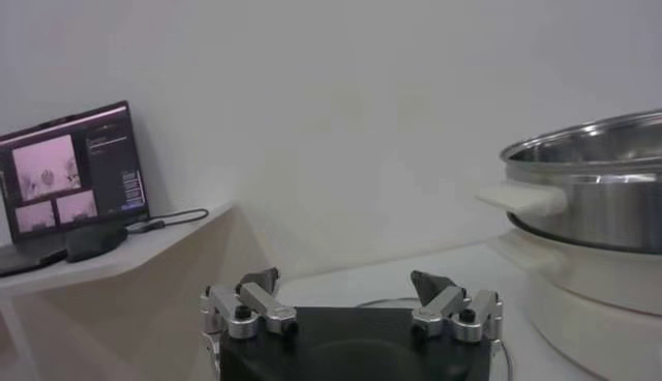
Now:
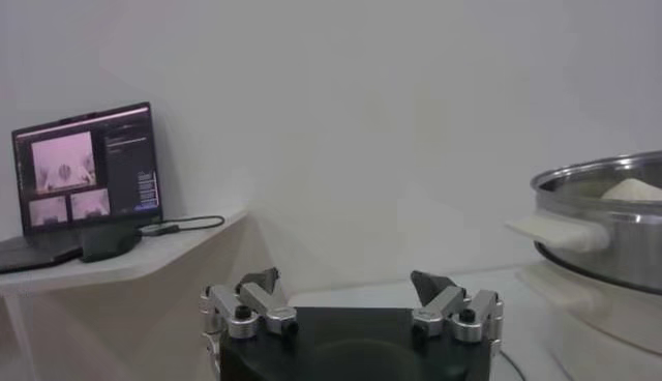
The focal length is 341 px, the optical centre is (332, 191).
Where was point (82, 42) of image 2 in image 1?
[53, 44]
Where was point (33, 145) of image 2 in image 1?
[14, 152]
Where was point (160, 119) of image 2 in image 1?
[140, 118]
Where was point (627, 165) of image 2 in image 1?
[592, 131]
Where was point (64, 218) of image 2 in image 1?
[52, 223]
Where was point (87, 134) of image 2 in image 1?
[67, 137]
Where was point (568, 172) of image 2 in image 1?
[537, 142]
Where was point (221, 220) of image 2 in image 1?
[205, 212]
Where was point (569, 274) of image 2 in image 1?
[536, 239]
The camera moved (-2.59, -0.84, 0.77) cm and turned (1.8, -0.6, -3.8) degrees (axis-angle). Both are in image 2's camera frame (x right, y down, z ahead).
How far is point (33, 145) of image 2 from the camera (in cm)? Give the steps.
Same point in image 1: (14, 152)
Lens distortion: small
With the camera's turn undone = (14, 152) rotated by (-1.8, 0.6, 3.8) degrees = (25, 143)
Parallax in x = 25 - 33 = -8 px, too small to triangulate
Depth by eye ≈ 79.5 cm
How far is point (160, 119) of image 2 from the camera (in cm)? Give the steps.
Same point in image 1: (140, 118)
Lens distortion: small
With the camera's turn undone = (140, 118) rotated by (-1.8, 0.6, 3.8) degrees = (151, 117)
Parallax in x = 151 - 160 = -9 px, too small to triangulate
Depth by eye ≈ 76.0 cm
